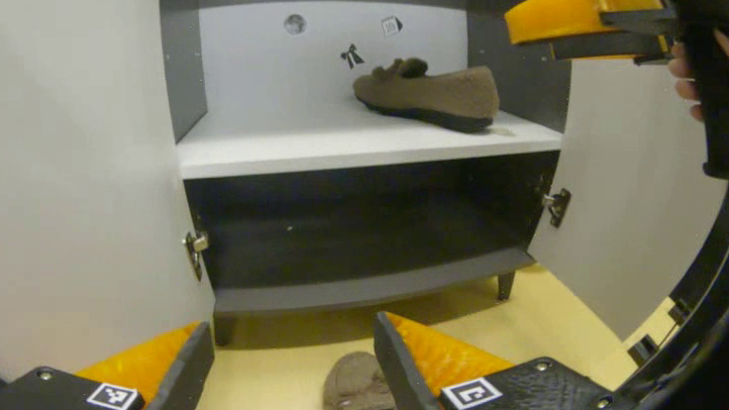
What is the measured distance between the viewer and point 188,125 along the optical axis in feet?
1.037

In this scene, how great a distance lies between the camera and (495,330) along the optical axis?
44.1 cm

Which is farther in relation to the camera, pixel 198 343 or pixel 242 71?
pixel 242 71

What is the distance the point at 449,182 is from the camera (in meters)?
0.609

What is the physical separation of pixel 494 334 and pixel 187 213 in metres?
0.461

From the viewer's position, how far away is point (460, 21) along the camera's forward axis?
0.444 m

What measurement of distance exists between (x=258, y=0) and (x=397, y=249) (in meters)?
0.450

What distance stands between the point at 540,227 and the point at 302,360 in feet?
1.245

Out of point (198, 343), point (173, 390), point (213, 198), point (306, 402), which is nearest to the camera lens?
point (173, 390)

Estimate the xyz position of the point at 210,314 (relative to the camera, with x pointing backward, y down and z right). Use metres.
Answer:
(-0.311, 0.145, -0.160)

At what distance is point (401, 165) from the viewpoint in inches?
22.06

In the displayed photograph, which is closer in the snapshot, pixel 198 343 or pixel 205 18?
pixel 198 343

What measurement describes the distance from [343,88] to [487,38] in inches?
9.93

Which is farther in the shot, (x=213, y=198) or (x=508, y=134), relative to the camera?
(x=213, y=198)

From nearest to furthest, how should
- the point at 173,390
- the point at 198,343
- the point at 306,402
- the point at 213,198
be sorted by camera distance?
the point at 173,390 → the point at 198,343 → the point at 306,402 → the point at 213,198

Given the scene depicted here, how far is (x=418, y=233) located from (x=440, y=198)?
0.426ft

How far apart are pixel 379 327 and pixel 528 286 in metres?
0.495

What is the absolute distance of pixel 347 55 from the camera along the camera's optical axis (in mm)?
426

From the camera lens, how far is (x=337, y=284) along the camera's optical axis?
38.8 centimetres

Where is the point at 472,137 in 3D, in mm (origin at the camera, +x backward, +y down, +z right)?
(-318, -74, 115)

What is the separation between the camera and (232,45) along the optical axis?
1.228 ft

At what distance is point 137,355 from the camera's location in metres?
0.086

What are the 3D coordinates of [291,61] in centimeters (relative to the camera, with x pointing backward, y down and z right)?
(-40.8, -23.2, -9.7)
